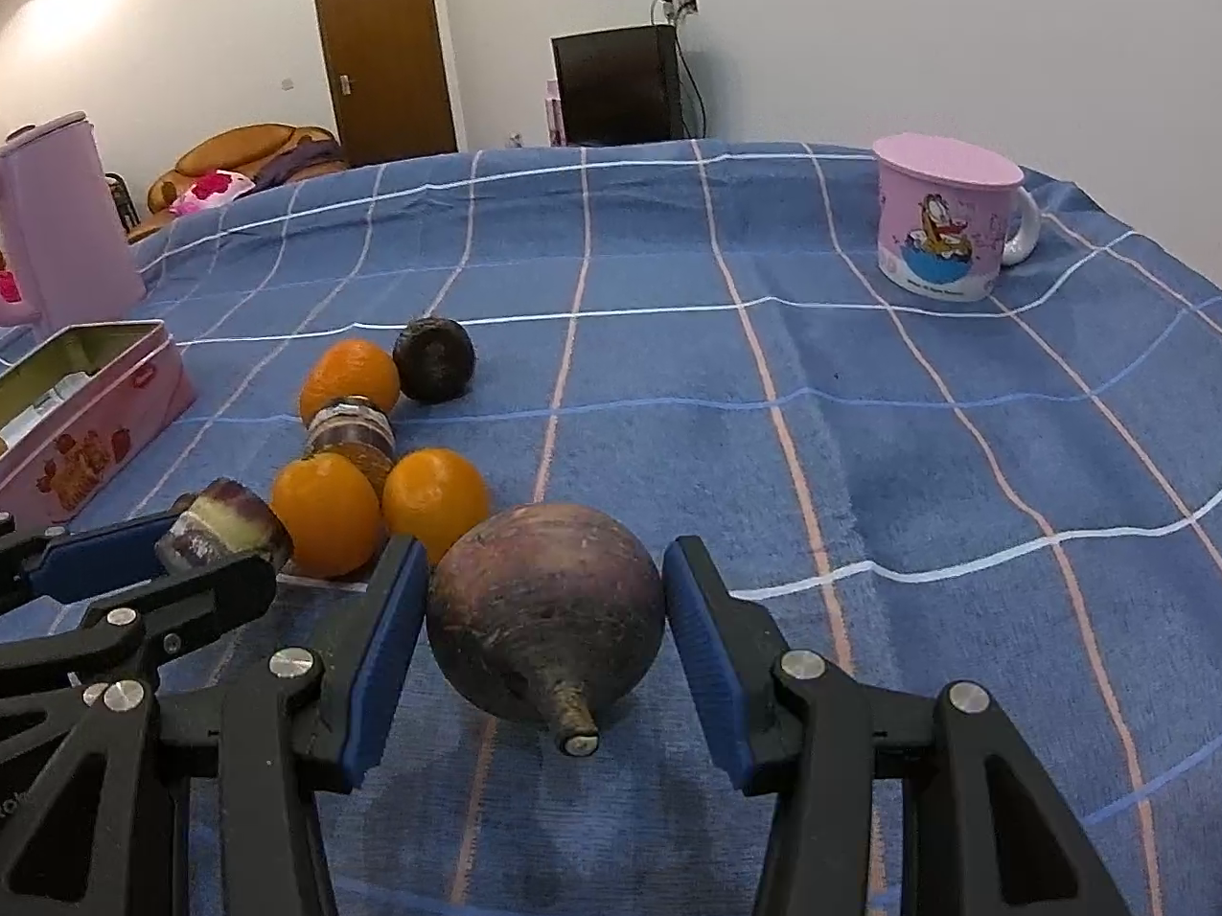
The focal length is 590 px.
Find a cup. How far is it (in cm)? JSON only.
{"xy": [953, 196], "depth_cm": 25.7}
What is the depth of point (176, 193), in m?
3.175
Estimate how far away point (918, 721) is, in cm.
6.3
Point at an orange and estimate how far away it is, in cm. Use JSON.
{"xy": [436, 499], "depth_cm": 17.2}
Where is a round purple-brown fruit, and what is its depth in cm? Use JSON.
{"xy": [547, 599], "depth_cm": 10.1}
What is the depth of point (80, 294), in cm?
43.5
